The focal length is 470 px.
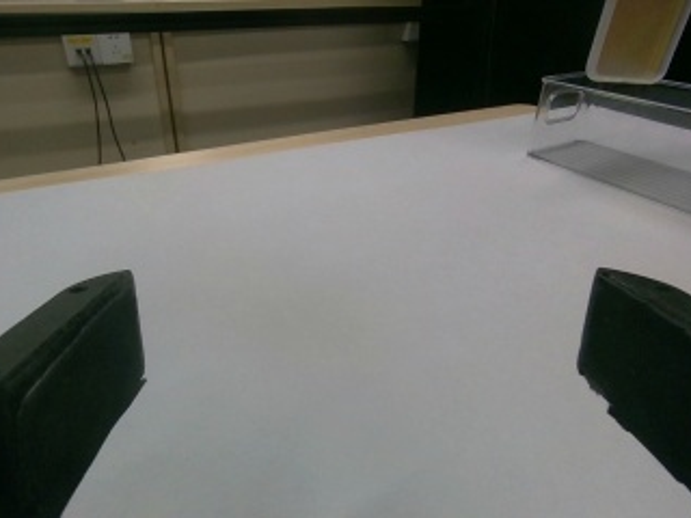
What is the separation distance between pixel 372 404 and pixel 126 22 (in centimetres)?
120.8

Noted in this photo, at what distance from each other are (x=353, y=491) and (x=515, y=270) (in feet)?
0.592

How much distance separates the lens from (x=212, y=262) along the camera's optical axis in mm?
285

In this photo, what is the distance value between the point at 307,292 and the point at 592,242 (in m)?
0.203

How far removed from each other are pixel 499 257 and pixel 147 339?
8.53 inches

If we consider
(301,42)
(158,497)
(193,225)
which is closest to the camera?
(158,497)

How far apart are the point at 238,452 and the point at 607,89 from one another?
1.403ft

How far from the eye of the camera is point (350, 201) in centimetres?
36.9

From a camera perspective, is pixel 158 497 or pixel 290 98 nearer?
pixel 158 497

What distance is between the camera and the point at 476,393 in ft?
0.680

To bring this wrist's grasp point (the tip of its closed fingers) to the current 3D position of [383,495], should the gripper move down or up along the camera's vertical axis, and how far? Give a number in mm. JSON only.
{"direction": "down", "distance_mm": 75}

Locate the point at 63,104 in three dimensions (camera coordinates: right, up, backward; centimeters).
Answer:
(-77.1, 42.3, -122.5)

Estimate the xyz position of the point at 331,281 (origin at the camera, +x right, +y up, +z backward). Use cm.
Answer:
(-0.9, -1.3, -27.4)

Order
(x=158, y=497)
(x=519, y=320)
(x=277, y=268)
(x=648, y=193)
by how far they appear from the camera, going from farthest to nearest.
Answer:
(x=648, y=193)
(x=277, y=268)
(x=519, y=320)
(x=158, y=497)

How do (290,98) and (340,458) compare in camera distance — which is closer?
(340,458)

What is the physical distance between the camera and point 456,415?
0.197 metres

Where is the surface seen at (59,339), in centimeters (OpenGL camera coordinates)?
(-4.1, -1.2, -6.5)

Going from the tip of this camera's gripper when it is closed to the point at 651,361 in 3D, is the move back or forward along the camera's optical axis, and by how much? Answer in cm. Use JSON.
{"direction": "back", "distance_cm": 3.0}

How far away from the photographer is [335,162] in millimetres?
436

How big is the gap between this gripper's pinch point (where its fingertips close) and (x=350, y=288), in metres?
0.156

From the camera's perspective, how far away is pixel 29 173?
124.9 centimetres

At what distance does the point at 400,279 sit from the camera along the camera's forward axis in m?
0.280

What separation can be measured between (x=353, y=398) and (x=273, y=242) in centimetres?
13.9

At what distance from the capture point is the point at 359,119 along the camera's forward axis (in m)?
1.865

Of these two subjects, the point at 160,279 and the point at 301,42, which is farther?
the point at 301,42

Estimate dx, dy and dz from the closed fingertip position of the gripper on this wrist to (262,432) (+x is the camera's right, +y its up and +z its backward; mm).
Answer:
(-35, -61, -70)

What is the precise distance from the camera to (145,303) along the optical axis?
24.8 centimetres
